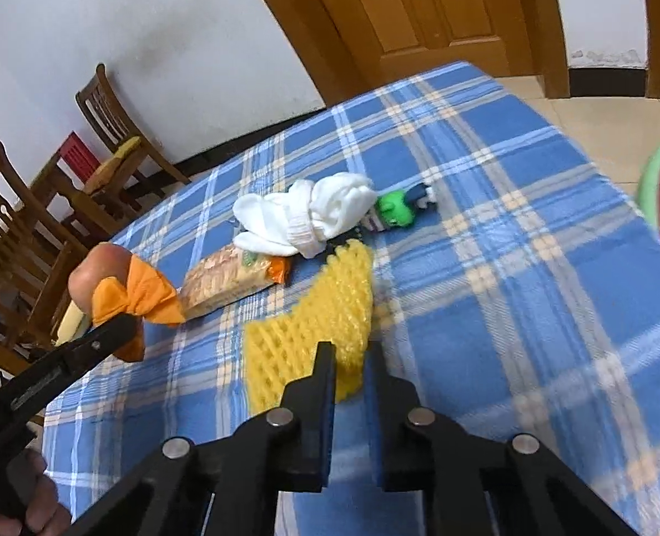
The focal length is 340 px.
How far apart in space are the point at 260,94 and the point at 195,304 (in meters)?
1.382

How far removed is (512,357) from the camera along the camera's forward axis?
0.405ft

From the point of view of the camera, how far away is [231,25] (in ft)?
3.448

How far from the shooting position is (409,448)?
0.068m

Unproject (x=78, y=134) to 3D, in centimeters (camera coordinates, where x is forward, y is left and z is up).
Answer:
(163.5, 164.0, 85.2)

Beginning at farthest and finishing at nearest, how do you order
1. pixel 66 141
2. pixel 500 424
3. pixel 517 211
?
pixel 66 141 > pixel 517 211 > pixel 500 424

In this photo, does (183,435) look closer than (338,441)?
No

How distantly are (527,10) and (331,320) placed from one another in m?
1.352

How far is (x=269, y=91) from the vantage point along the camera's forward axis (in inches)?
51.57

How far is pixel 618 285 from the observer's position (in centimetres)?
11.3

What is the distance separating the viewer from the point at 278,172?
0.293 metres

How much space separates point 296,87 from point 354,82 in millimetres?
266

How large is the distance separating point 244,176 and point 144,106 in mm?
1677

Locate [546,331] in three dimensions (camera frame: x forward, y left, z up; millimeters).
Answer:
(121, -91, -27)

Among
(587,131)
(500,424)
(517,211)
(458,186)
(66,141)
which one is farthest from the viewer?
(66,141)

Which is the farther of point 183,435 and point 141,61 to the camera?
point 141,61

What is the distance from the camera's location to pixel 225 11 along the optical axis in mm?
997

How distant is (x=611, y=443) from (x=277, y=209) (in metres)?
0.198

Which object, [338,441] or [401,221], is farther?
[401,221]

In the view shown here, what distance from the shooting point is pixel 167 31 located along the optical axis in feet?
3.585

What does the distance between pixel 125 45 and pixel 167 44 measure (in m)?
0.275

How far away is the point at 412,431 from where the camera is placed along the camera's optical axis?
0.070m

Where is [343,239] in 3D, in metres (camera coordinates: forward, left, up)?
(0.196, -0.008, 0.016)
